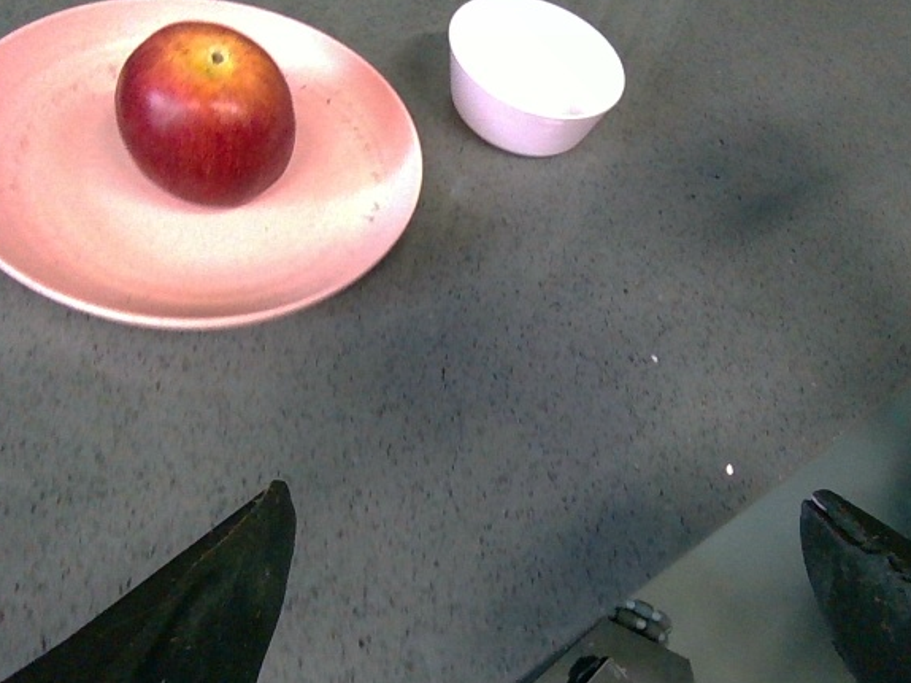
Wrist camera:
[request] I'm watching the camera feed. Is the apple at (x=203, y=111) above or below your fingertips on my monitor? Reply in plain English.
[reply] The apple at (x=203, y=111) appears above the fingertips in the image.
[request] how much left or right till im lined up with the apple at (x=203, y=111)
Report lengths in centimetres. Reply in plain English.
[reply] The side-to-side move that centers the gripper on the apple at (x=203, y=111) is 13.0 cm to the left.
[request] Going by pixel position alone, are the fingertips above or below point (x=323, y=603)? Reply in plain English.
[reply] In the camera image, the fingertips are above point (x=323, y=603).
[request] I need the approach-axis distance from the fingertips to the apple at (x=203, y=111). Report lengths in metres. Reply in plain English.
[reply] For the fingertips to be even with the apple at (x=203, y=111), the arm must advance 0.215 m.
